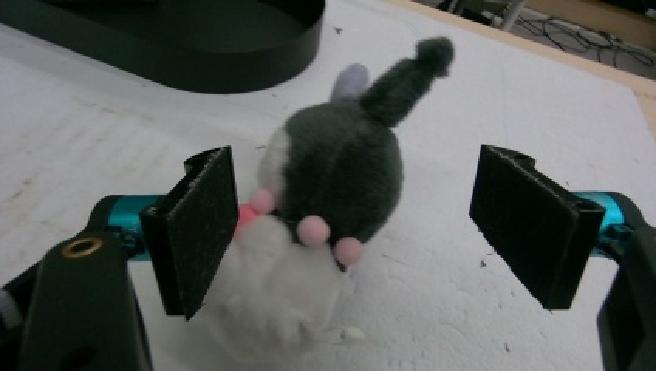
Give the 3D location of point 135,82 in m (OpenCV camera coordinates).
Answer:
(-0.118, -0.063, 0.206)

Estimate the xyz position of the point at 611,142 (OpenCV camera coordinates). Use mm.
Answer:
(215, -32, 253)

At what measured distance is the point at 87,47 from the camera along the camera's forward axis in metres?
0.20

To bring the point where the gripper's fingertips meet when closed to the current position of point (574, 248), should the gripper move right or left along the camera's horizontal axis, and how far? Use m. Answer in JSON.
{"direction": "right", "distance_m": 0.044}

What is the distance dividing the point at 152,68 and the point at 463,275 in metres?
0.21

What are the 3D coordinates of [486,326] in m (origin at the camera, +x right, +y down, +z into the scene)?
(0.072, 0.064, 0.150)

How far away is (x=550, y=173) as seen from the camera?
0.719ft

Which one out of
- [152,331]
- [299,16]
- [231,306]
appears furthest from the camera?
[299,16]

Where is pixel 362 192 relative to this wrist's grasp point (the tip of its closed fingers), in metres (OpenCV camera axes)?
(0.004, -0.004, 0.014)

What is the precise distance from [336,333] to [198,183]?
0.09m

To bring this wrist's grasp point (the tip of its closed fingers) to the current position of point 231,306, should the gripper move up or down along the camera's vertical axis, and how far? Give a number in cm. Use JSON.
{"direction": "down", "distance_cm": 3.0}

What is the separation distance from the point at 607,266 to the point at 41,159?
29.8cm

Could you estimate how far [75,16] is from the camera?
18.9 centimetres

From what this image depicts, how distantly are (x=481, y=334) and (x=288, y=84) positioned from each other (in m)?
0.18

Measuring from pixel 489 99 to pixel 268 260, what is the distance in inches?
8.97

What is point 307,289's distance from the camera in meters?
0.10

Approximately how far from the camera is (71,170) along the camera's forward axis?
163 mm

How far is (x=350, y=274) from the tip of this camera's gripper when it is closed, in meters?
0.06

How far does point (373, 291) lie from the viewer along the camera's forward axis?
152mm

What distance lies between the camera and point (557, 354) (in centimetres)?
14.8

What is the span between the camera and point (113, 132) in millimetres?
181

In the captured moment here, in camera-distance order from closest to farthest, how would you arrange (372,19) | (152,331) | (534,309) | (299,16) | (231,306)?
(231,306) → (152,331) → (534,309) → (299,16) → (372,19)

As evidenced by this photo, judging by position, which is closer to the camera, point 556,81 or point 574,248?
point 574,248

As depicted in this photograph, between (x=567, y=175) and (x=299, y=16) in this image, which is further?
(x=299, y=16)

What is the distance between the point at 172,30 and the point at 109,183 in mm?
140

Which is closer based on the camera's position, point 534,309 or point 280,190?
point 280,190

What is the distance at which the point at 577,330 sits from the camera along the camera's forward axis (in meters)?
0.16
